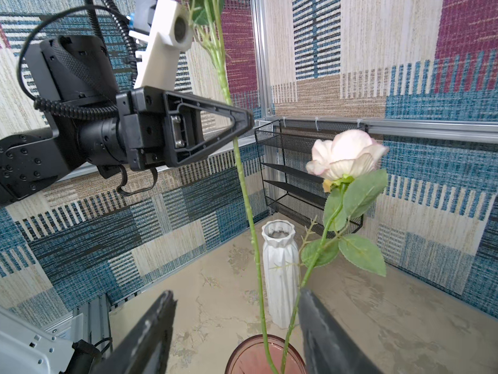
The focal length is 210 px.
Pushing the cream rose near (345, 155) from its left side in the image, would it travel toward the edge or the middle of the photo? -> the edge
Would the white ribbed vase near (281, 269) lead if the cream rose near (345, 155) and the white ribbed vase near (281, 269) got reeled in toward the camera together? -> no
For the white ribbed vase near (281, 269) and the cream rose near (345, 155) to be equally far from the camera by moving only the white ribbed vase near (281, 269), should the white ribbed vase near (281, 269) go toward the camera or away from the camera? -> toward the camera
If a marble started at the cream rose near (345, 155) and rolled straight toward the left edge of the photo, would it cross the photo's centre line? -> yes
